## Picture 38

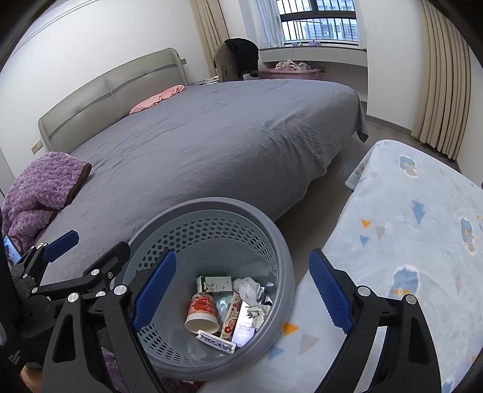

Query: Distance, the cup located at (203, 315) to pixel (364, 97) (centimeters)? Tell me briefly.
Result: 254.7cm or so.
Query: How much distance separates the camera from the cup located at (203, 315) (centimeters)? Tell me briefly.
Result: Maybe 32.2cm.
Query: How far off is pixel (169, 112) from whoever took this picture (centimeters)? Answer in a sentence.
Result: The depth is 89.5cm.
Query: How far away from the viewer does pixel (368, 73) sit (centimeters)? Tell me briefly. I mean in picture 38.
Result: Estimated at 108.4cm.
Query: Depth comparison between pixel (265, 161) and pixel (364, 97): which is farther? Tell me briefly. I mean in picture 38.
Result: Pixel (364, 97), by depth.
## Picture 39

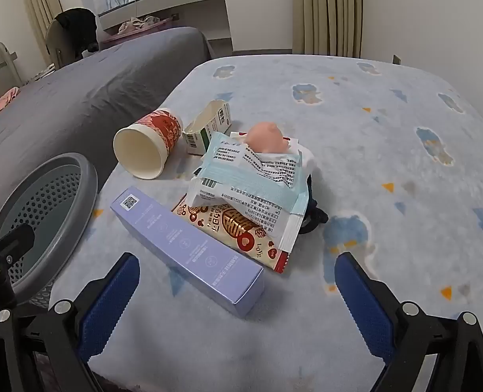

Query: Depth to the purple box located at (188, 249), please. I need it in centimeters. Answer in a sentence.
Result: It's 16.9cm away.
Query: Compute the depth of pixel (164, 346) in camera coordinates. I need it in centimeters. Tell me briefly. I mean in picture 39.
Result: Maybe 16.0cm.
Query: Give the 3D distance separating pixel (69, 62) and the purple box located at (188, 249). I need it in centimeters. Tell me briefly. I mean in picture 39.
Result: Straight line: 223.7cm.
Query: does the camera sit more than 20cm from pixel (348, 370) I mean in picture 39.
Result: no
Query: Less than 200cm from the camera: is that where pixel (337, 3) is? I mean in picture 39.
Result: yes
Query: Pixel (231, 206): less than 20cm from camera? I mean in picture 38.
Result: no
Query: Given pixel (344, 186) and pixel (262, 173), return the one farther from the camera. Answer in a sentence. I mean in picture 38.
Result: I think pixel (344, 186).
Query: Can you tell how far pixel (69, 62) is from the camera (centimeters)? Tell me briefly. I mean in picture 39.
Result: Depth: 144.3cm.
